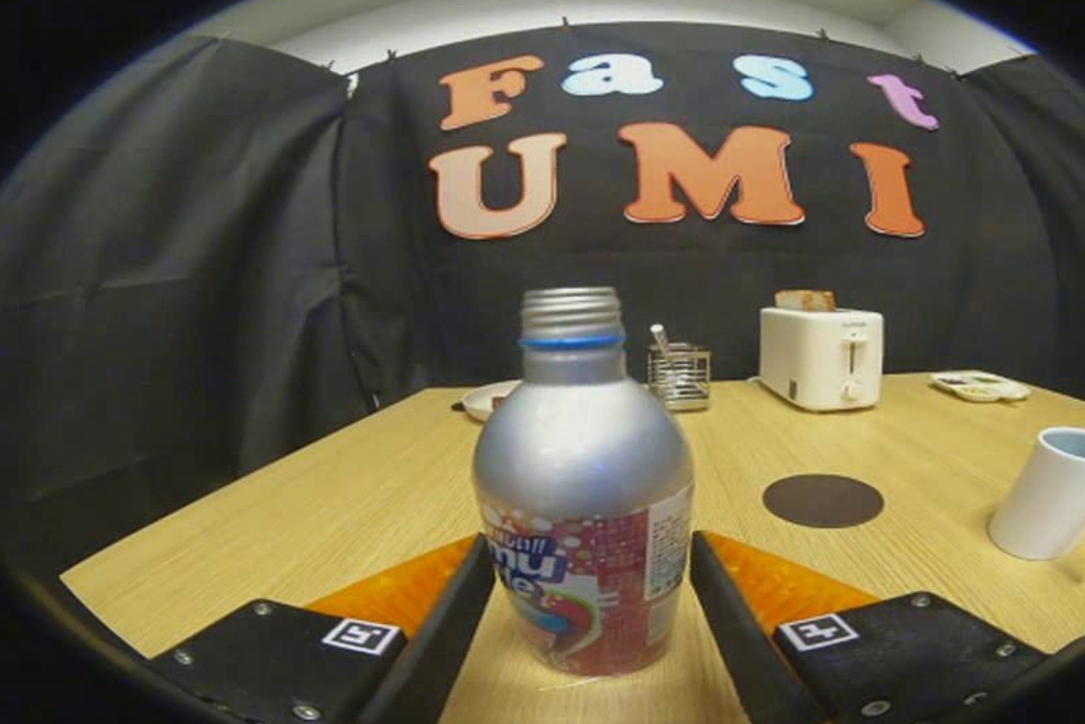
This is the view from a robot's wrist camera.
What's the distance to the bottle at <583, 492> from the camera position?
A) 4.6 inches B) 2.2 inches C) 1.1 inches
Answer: A)
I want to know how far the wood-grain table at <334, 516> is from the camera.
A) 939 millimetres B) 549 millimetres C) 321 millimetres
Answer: C)
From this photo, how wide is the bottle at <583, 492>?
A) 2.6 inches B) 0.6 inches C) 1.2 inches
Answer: A)
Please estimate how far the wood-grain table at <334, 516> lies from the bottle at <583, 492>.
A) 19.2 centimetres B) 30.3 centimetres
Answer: B)
